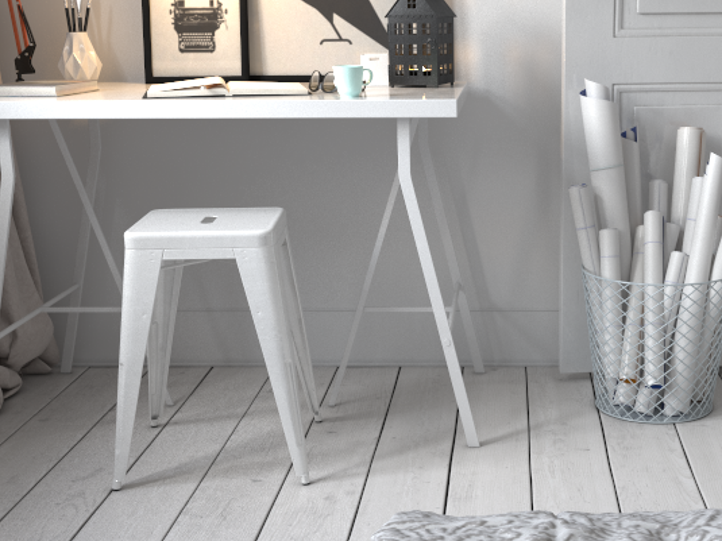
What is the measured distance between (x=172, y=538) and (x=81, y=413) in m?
0.83

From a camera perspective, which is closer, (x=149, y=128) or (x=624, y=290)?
(x=624, y=290)

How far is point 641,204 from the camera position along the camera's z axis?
2.95m

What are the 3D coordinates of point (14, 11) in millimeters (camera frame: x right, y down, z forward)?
(-887, -664, 3248)

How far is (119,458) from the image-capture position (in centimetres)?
251

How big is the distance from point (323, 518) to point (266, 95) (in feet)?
3.04

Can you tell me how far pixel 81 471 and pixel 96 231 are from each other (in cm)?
63

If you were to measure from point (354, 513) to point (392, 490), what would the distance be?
0.43 feet

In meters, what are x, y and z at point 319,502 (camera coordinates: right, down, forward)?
(-0.08, 0.47, 2.41)

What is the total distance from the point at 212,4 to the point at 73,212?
70 centimetres

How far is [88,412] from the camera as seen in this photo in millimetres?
3034

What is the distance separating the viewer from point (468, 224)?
322 cm

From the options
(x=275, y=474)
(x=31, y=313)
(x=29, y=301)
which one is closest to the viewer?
(x=275, y=474)

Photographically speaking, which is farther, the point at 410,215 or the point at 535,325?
the point at 535,325

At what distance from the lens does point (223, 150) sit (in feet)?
10.7

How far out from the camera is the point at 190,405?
3050 millimetres

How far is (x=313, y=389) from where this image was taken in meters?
2.87

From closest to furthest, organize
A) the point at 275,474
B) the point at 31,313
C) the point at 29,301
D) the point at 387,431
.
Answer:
the point at 275,474 < the point at 387,431 < the point at 31,313 < the point at 29,301

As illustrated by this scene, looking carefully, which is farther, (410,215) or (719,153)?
(719,153)

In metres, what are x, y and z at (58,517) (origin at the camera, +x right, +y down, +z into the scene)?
(-0.59, 0.49, 2.40)

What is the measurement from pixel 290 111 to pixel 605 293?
2.74ft

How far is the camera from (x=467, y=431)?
8.77 ft

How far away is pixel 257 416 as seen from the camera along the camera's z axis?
2.95 metres
